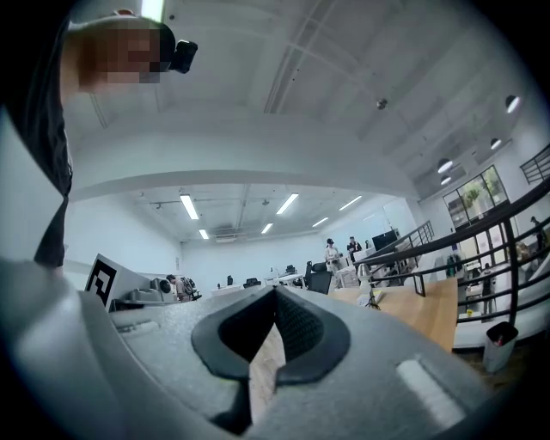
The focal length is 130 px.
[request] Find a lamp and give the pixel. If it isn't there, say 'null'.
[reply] <369, 290>
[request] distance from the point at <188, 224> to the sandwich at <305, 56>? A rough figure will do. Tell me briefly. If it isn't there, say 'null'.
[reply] null
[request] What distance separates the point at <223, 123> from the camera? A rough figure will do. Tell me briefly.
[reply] About 4 ft.
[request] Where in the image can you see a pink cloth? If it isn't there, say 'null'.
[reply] null
